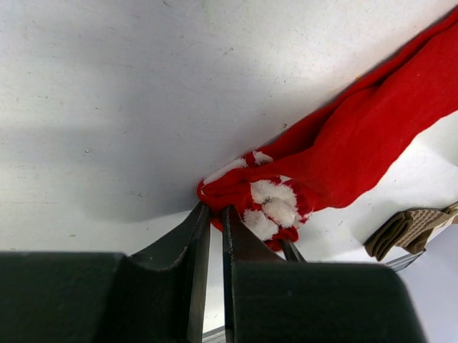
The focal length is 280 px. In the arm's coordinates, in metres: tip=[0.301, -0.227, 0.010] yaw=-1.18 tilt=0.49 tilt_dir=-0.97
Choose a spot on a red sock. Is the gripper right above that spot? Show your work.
Red sock: pixel (334, 155)
Where the gripper would land: (216, 206)
Gap right in the picture ~ 0.067 m
Gap up in the picture ~ 0.018 m
Picture right, in the arm's axes = (cos(yaw), sin(yaw)) = (cos(-1.18), sin(-1.18)) = (0.381, -0.925)
Picture up, in the arm's axes = (-sin(yaw), cos(yaw)) = (0.925, 0.381)
Move = gap right * picture right + gap up * picture up = 0.067 * (0.381, -0.925) + 0.018 * (0.925, 0.381) = (0.042, -0.055) m
Goal = tip + move = (0.301, -0.227) + (0.042, -0.055) = (0.343, -0.282) m
Length of the move = sqrt(0.042**2 + (-0.055)**2) = 0.069 m
Lined up (within 0.02 m)? 0.069 >= 0.02, so no
